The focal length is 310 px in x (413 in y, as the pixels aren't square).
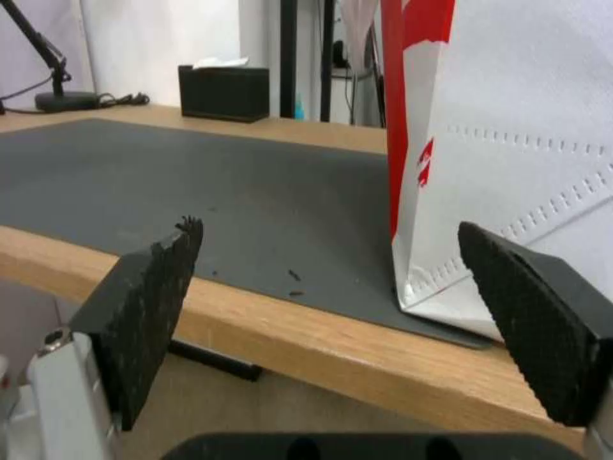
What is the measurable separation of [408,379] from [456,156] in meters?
0.110

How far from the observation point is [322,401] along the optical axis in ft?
4.031

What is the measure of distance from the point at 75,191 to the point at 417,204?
0.436 meters

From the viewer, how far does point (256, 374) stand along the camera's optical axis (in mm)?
1304

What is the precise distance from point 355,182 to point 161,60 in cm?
77.4

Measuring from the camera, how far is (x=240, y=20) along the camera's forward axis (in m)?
0.857

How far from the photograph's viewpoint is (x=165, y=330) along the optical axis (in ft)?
0.339

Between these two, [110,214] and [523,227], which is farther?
[110,214]

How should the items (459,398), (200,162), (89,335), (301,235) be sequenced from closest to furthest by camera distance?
1. (89,335)
2. (459,398)
3. (301,235)
4. (200,162)

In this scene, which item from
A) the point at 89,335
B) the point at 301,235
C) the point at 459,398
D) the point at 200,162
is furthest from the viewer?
the point at 200,162

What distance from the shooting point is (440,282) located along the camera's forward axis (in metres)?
0.211

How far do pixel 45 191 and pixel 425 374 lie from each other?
1.598 ft

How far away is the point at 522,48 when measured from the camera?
0.169 meters

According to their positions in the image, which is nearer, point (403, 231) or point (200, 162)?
point (403, 231)

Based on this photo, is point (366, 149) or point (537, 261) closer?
point (537, 261)

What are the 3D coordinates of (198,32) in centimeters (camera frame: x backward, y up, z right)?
(-87.6, 42.3, -31.2)

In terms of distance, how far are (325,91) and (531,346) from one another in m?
1.532

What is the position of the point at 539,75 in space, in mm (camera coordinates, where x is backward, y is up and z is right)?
(-169, 65, 129)

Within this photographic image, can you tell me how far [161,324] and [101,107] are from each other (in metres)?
0.989

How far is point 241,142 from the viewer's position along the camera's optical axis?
624 millimetres

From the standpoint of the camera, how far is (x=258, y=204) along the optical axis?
0.387 metres

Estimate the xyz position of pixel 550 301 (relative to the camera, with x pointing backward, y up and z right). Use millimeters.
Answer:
(-83, -15, 66)

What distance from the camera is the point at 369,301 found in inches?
9.60
